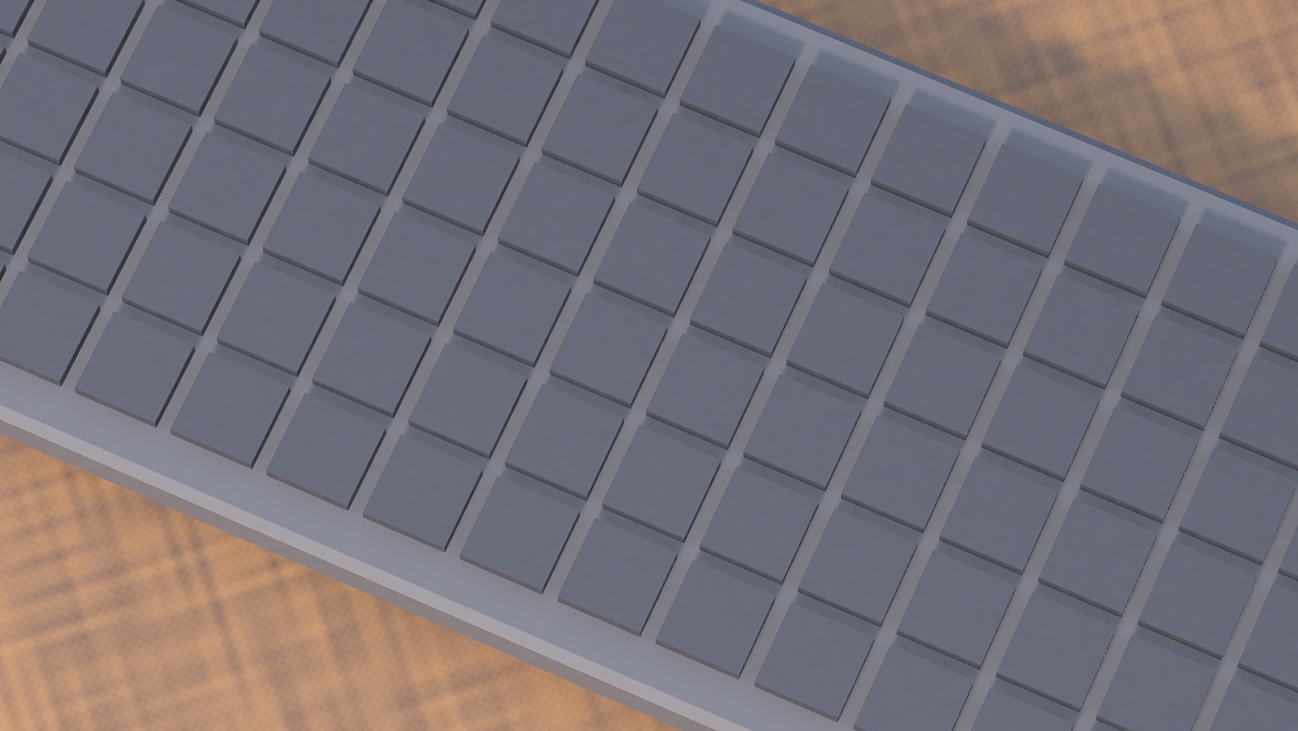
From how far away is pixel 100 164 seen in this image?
37.17 inches

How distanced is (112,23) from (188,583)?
105 mm

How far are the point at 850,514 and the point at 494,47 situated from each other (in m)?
0.109

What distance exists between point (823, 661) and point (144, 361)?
0.133 meters

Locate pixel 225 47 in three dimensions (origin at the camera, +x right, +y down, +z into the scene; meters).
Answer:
(-0.077, -0.058, 0.951)

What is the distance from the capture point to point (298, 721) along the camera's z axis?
927mm

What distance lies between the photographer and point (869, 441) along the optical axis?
36.45 inches

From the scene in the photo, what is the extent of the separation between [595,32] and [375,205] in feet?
0.174

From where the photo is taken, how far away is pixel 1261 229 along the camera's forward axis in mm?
942

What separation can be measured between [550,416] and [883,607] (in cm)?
6.9

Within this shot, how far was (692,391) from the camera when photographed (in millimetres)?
929

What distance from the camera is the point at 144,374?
931 mm

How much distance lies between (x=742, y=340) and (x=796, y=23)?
64mm

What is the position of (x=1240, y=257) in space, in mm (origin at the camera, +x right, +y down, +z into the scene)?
(106, -19, 937)

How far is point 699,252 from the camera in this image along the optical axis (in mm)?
938

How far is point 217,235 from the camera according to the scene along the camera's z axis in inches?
37.11

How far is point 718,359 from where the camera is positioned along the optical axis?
93.1 cm

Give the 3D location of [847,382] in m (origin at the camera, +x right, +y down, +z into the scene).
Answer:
(0.036, 0.003, 0.929)
